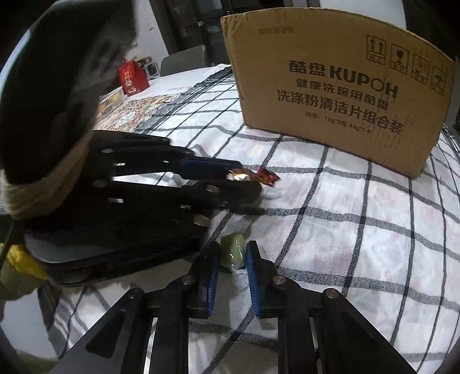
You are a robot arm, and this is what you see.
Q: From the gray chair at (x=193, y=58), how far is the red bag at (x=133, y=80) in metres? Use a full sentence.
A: The distance from the gray chair at (x=193, y=58) to the red bag at (x=133, y=80) is 0.305 m.
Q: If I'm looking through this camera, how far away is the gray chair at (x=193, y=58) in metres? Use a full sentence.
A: Along the camera's viewing axis, the gray chair at (x=193, y=58) is 0.630 m out.
